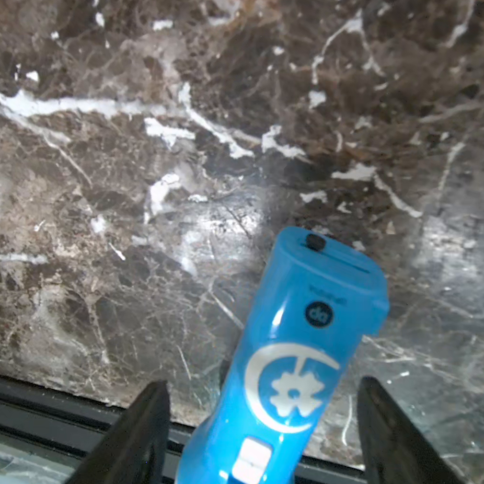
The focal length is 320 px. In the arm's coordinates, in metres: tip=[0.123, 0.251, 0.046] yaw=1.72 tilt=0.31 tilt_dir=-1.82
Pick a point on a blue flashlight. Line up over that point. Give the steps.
Blue flashlight: pixel (303, 350)
Where the gripper would land: (269, 383)
Error right in the picture ~ 0.009 m
Error up in the picture ~ 0.013 m
Picture right, in the arm's axes = (cos(yaw), sin(yaw)) = (cos(1.72), sin(1.72)) = (-0.149, 0.989)
Picture up, in the arm's axes = (-sin(yaw), cos(yaw)) = (-0.989, -0.149)
Move = error right * picture right + error up * picture up = 0.009 * (-0.149, 0.989) + 0.013 * (-0.989, -0.149) = (-0.014, 0.007) m
Goal = tip + move = (0.123, 0.251) + (-0.014, 0.007) = (0.109, 0.258) m
Distance to move = sqrt((-0.014)**2 + 0.007**2) = 0.016 m
Lined up to begin with (within 0.02 m)? 0.016 < 0.02, so yes
